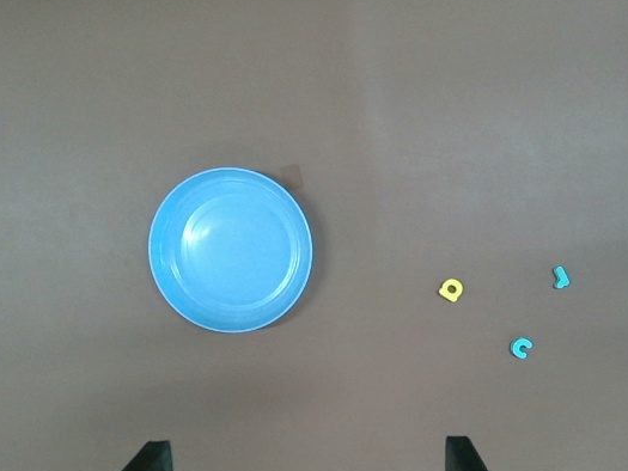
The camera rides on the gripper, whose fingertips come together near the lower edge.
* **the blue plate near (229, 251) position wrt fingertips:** 13 cm left, 5 cm up, 42 cm forward.
